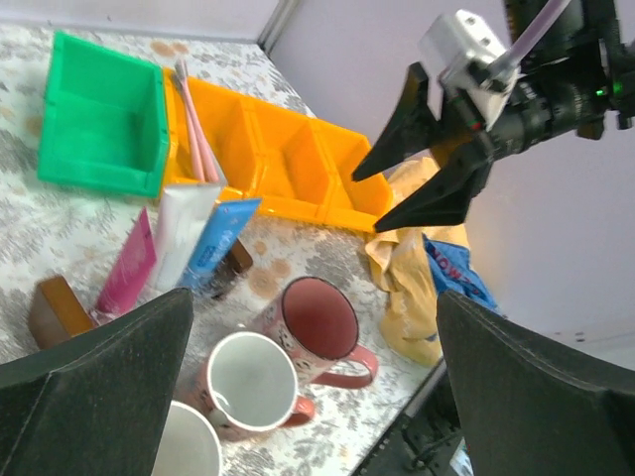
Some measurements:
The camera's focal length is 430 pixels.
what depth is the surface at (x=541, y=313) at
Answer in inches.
Relative to the camera, the surface at (x=541, y=313) sits at a depth of 31.2 in.
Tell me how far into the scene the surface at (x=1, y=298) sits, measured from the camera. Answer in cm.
From the lens, the surface at (x=1, y=298) is about 37.2 cm away.
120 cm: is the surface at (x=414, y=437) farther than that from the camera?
nope
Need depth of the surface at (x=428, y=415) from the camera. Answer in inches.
The surface at (x=428, y=415) appears at a camera distance of 21.9 in.
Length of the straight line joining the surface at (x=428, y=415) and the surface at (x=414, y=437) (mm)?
In the real scene, the surface at (x=428, y=415) and the surface at (x=414, y=437) are separated by 43 mm, point to point.
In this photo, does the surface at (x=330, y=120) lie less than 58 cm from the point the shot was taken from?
nope
